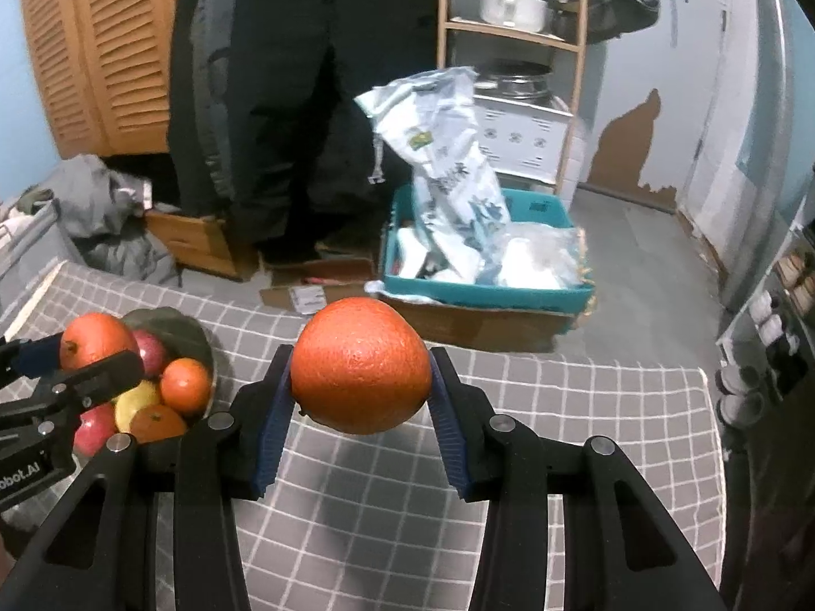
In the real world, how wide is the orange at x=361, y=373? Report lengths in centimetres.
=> 4.2 centimetres
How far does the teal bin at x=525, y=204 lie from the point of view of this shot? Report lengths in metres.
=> 0.671 metres
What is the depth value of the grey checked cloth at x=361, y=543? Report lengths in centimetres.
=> 25.4 centimetres
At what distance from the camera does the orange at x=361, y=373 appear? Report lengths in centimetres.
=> 9.1 centimetres
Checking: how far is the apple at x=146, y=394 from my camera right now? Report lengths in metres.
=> 0.319 metres
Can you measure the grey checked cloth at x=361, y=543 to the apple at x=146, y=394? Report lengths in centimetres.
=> 27.3 centimetres
